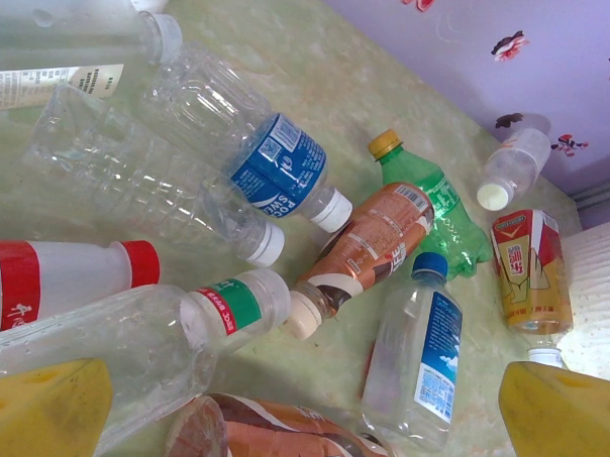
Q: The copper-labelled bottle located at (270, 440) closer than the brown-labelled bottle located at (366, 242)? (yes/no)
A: Yes.
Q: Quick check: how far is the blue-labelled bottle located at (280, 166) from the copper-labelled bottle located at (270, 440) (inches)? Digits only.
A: 6.2
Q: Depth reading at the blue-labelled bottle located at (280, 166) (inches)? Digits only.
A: 10.2
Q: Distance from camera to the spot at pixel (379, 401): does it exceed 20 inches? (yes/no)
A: No.
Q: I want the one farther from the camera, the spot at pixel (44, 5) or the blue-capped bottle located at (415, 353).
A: blue-capped bottle located at (415, 353)
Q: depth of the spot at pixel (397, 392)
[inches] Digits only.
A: 10.9
